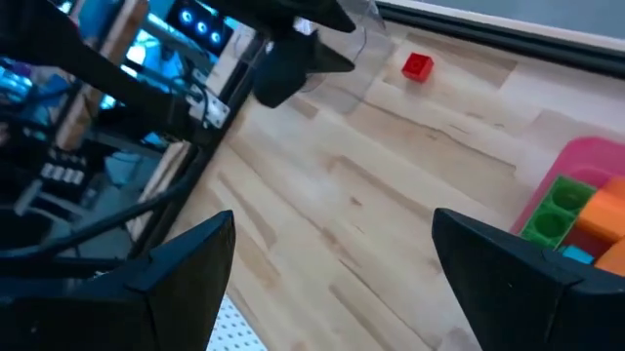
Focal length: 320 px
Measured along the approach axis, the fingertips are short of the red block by 0.38 m.
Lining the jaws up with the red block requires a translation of 0.14 m to the right and 0.04 m up.
